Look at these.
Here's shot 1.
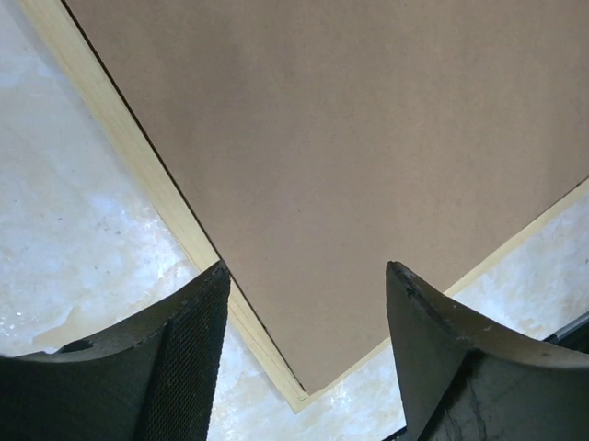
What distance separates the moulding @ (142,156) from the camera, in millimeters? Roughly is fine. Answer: I'd estimate 216 mm.
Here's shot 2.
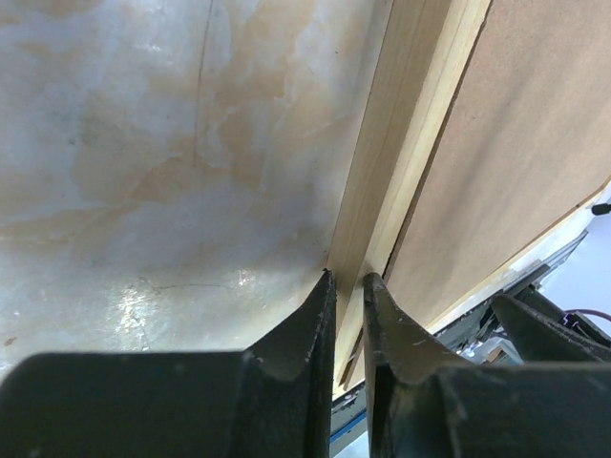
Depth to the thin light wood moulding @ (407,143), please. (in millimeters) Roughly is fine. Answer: That's 109 mm.
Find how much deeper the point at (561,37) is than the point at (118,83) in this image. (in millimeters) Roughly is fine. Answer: 73 mm more distance.
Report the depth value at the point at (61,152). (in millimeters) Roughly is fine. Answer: Maybe 71 mm.
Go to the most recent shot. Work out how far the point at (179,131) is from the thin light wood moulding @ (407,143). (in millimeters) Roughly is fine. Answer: They're about 58 mm apart.
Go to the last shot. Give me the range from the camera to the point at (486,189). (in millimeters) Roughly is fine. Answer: Depth: 184 mm.
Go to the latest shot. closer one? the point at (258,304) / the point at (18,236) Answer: That would be the point at (18,236).
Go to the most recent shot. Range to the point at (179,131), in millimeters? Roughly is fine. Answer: The depth is 82 mm.
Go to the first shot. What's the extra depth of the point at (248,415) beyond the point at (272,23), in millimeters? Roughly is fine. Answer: Approximately 88 mm.
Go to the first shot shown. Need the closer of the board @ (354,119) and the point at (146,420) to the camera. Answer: The point at (146,420).
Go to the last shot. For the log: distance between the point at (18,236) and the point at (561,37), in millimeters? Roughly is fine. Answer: approx 175 mm
